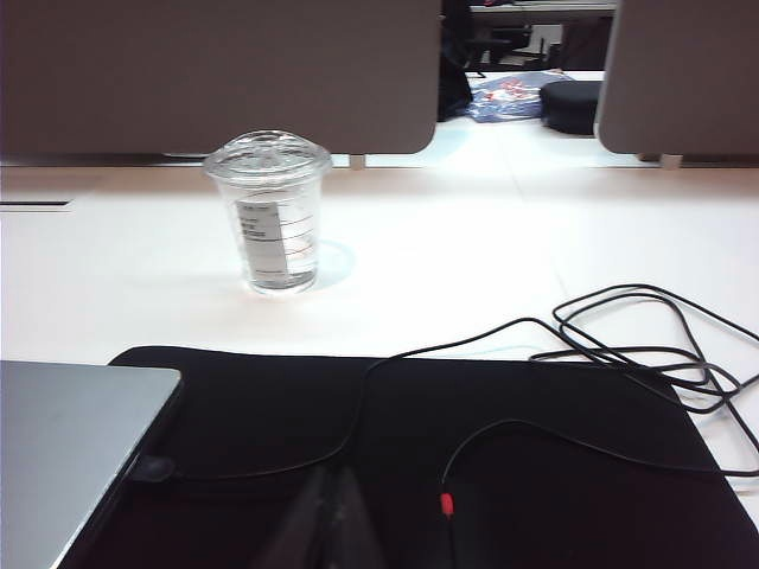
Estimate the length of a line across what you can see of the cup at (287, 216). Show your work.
Real size ≈ 12.8 cm
Edge pixels: (255, 132), (313, 281)
Apparent size = √((313 - 255)² + (281 - 132)²) = 160 px
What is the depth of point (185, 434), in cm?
30.3
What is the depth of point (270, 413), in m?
0.316
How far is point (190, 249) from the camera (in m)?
0.518
